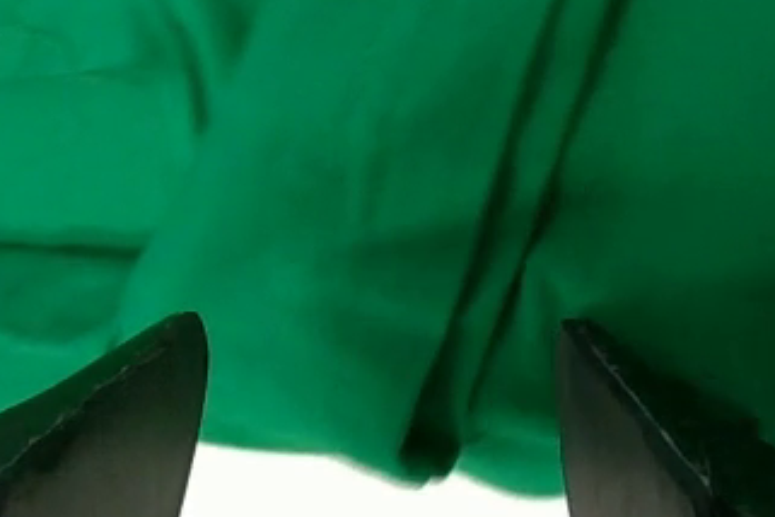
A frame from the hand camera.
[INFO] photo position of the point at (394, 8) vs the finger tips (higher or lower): higher
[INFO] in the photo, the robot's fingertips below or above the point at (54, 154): below
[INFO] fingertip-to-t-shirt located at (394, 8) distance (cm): 5.3
